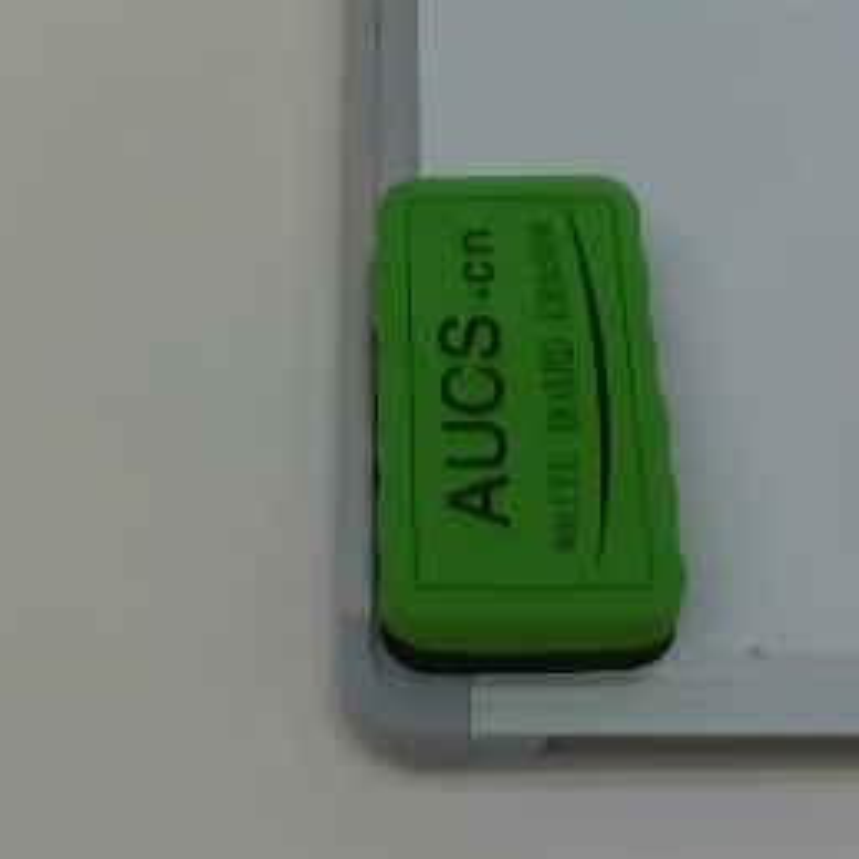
1. width of the eraser? A rough figure will do. Don't use digits.
Sixty millimetres.
2. What is the distance between the camera and the eraser? A rough figure will do. Don't use digits.
Four hundred fourteen millimetres.
